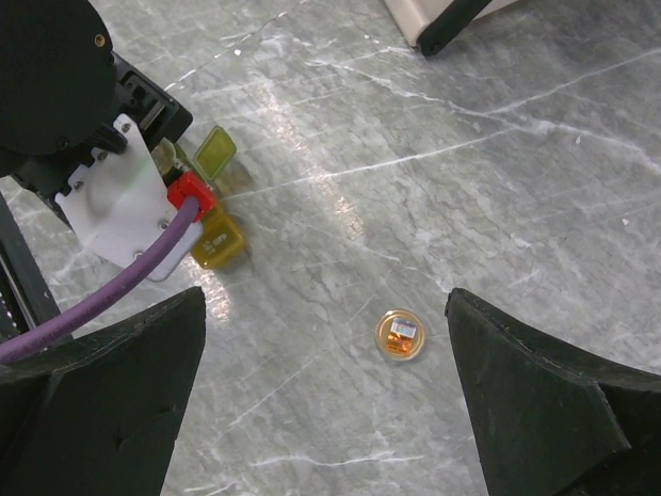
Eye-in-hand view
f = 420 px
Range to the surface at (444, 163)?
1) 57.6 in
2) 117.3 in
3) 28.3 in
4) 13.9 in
4
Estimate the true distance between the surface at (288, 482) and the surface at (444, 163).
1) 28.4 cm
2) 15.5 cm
1
